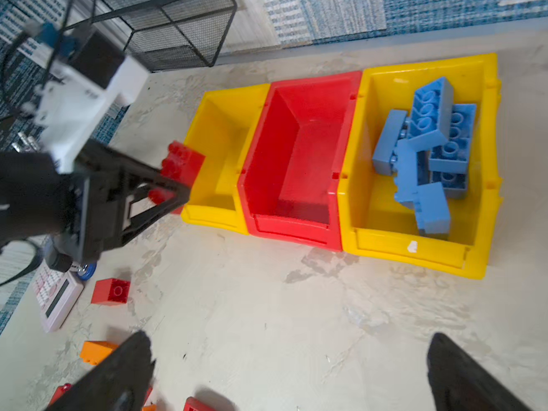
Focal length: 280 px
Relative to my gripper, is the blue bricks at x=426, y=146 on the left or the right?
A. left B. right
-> B.
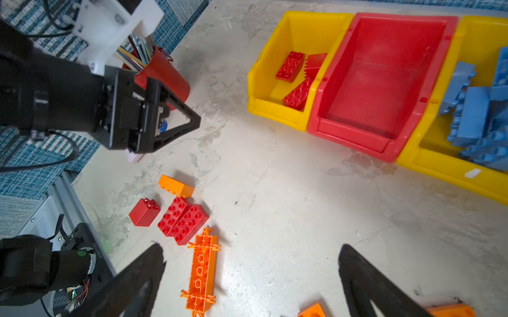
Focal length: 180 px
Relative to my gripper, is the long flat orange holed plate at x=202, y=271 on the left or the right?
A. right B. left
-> B.
